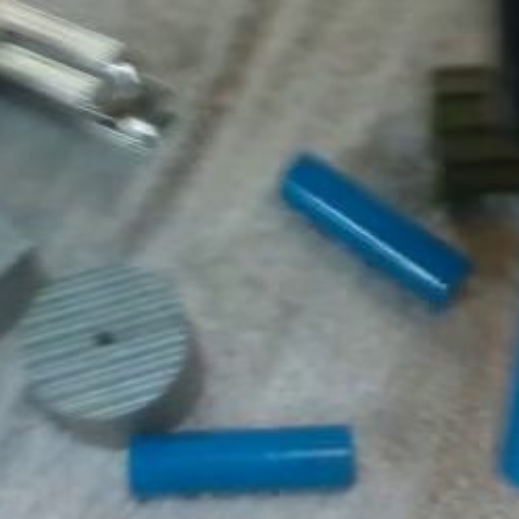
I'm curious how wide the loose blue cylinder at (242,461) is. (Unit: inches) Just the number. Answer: 0.7
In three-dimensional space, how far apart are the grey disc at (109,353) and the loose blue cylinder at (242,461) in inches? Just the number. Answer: 1.9
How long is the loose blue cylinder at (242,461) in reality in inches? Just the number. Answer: 2.5
